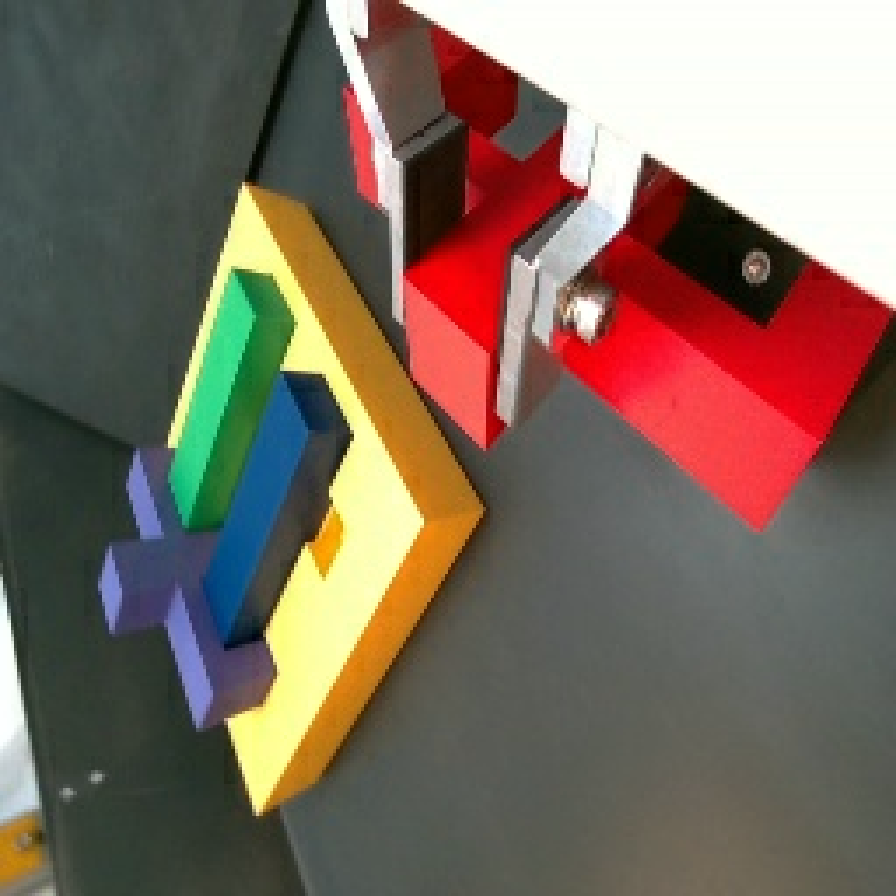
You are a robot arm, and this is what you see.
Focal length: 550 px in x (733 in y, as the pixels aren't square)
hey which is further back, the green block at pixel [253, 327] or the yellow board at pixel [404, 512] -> the green block
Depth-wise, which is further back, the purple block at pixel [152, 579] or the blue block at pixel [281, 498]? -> the purple block
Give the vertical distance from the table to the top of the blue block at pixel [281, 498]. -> 81 mm
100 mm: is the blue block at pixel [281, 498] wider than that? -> nope
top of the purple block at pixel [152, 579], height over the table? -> 128 mm
